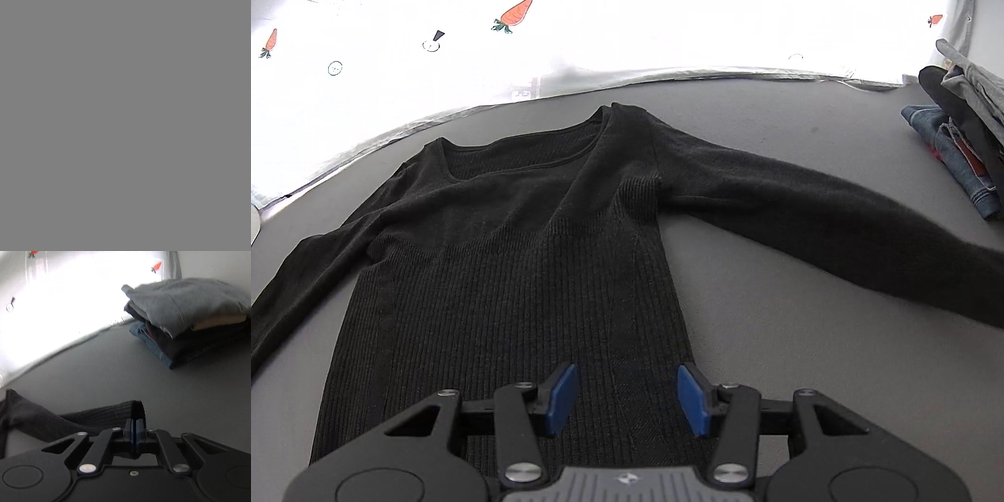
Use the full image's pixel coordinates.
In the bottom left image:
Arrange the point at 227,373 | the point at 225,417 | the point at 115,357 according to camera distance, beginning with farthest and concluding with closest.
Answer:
the point at 115,357, the point at 227,373, the point at 225,417

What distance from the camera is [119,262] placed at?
490mm

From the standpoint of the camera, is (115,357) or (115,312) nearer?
(115,357)

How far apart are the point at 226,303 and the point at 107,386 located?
32.2 cm

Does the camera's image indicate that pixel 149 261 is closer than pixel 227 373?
No

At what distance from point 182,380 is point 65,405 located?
0.911ft

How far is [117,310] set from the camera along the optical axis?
0.609 m

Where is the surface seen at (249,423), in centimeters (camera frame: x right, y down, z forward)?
(21.0, 7.9, 20.2)

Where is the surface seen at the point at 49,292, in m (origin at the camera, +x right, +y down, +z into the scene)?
(-0.263, -0.287, 0.445)

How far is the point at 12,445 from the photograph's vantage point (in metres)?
0.296

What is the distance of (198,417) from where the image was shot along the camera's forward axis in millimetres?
249

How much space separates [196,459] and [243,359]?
381 mm

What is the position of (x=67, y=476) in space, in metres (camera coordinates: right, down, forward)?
(-0.022, 0.037, 0.048)

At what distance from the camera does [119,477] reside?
0.164 ft

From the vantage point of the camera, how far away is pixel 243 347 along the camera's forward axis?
0.358 meters

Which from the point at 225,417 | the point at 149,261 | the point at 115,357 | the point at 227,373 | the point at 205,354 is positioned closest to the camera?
the point at 225,417

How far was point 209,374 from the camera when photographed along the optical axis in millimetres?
318

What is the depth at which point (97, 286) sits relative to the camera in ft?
1.687

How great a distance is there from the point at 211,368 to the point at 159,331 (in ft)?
0.483

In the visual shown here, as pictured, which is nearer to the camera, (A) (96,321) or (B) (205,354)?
(B) (205,354)

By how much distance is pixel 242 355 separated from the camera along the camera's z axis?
33.3 cm

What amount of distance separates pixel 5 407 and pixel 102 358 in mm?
355

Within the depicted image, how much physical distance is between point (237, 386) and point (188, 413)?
12.8 cm
